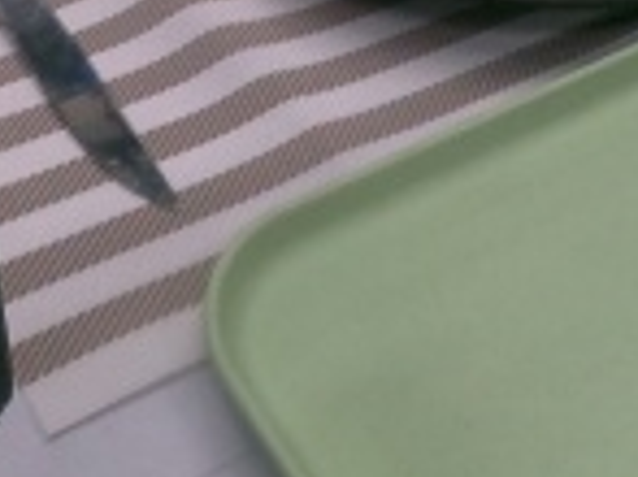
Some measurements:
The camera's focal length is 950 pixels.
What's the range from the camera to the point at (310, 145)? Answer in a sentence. The picture puts the point at (310, 145) at a depth of 0.256 meters.
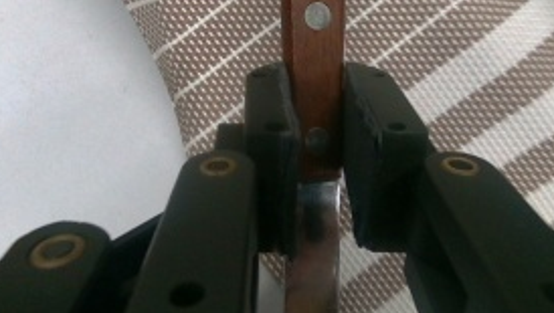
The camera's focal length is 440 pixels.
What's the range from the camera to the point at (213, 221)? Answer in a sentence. The picture puts the point at (213, 221) at a depth of 0.065 meters.
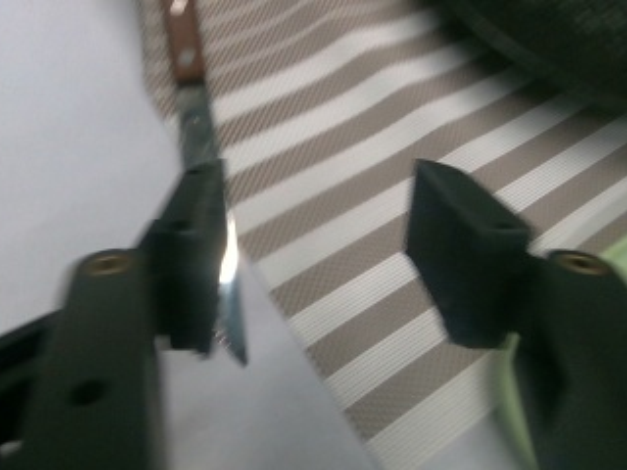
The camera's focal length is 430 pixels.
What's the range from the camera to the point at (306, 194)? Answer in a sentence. The picture puts the point at (306, 194) at a depth of 0.160 meters.
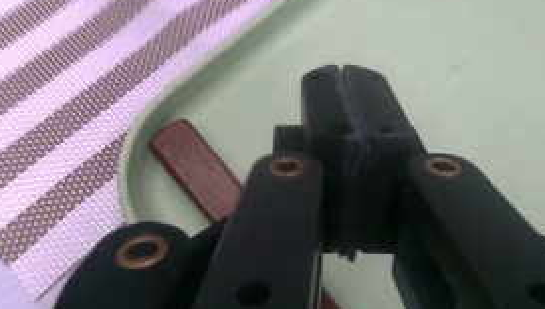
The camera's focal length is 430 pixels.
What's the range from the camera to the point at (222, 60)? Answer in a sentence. The picture puts the point at (222, 60) at a depth of 0.156 meters.
